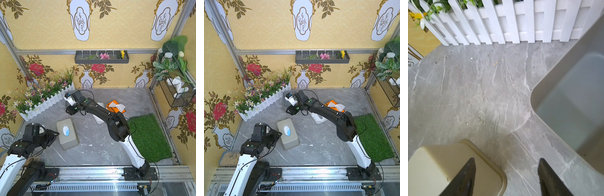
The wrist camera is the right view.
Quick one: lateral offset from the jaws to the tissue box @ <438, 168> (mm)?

It's 82 mm left.

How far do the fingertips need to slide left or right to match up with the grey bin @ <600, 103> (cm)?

Just about 17.1 cm right.

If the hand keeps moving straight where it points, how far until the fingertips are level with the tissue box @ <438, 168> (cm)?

Roughly 2.4 cm.

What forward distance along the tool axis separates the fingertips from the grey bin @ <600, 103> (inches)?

4.5 in or so.

